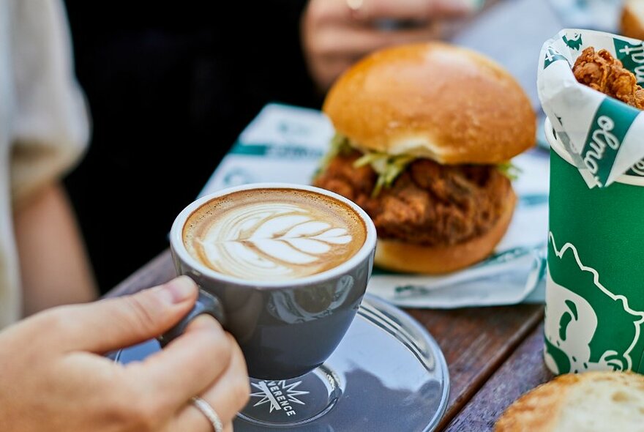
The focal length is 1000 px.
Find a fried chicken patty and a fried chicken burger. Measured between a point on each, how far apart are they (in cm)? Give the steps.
Fried chicken patty: pixel (423, 199), depth ≈ 55.0 cm
Fried chicken burger: pixel (428, 152), depth ≈ 54.3 cm
Offset across the image ≈ 2.5 cm
Depth offset = 55.0 − 54.3 = 0.7 cm
Distance = √(offset across the image² + depth offset²) = √(2.5² + 0.7²) = 2.6 cm
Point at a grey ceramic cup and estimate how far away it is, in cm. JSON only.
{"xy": [280, 306], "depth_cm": 37.9}
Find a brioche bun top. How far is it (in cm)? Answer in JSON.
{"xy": [432, 105], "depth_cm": 54.1}
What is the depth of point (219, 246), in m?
0.398
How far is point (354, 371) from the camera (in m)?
0.442
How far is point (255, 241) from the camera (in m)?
0.401
